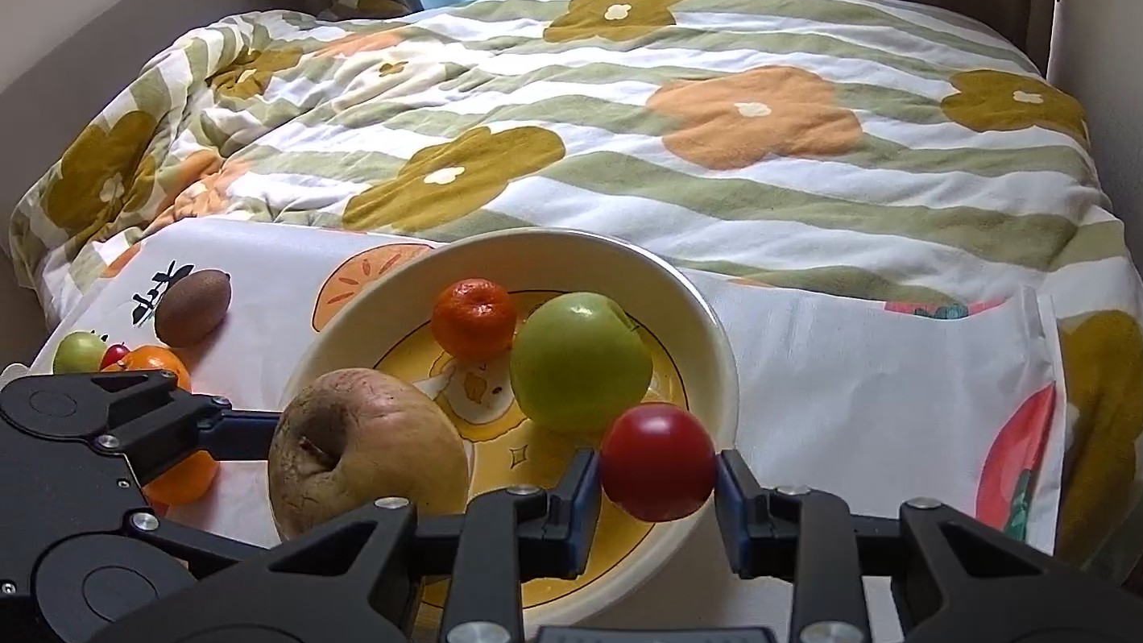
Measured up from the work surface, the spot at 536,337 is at 5.0 centimetres.
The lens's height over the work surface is 21.3 centimetres.
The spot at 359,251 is 0.0 centimetres above the work surface.
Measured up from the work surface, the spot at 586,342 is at 5.2 centimetres.
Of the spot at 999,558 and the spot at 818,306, the spot at 999,558 is higher.
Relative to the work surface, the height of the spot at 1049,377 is 2.9 centimetres.
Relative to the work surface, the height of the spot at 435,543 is 13.1 centimetres.
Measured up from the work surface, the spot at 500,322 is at 2.7 centimetres.
